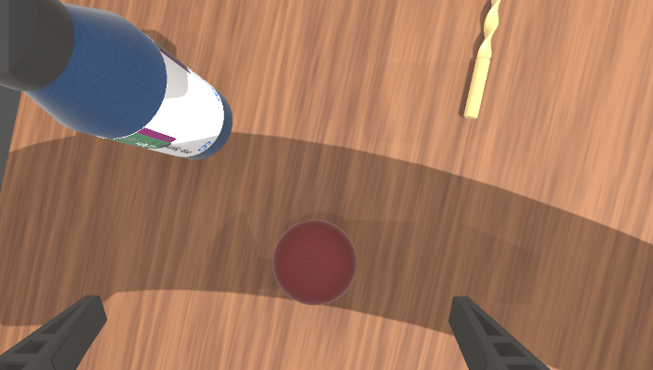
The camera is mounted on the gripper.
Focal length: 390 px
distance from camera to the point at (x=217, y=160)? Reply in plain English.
The range from the camera to the point at (x=217, y=160) is 22.6 centimeters.

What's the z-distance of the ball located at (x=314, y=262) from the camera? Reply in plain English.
The camera is separated from the ball located at (x=314, y=262) by 17.5 centimeters.

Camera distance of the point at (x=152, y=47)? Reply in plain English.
The point at (x=152, y=47) appears at a camera distance of 14.2 centimeters.

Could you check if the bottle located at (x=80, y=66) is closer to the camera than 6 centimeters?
No.

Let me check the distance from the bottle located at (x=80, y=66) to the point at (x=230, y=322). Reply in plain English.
The direct distance between the bottle located at (x=80, y=66) and the point at (x=230, y=322) works out to 15.8 centimeters.

